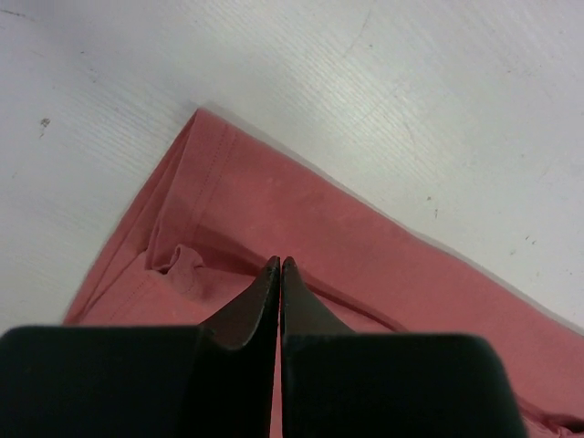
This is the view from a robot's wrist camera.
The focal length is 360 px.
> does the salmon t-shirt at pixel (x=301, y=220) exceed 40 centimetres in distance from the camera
no
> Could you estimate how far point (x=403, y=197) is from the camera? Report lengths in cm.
It's about 22.5 centimetres away.
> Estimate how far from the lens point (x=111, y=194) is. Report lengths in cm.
Approximately 20.0 centimetres.
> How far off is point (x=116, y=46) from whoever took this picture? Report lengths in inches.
I'd estimate 6.7 inches.
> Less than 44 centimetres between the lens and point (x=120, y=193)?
yes
